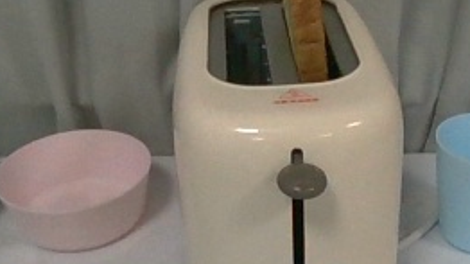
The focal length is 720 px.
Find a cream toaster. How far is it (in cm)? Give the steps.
Position in the image: (289, 166)
Endpoints: (176, 167), (400, 167)
Apparent size = 400 - 176 = 224 px
Actual size ≈ 12.1 cm
Depth = focal length · actual size / apparent size = 720 · 12.1 / 224 = 38.9 cm
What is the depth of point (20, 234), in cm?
54.3
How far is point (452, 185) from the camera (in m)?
0.494
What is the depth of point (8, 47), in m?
0.573
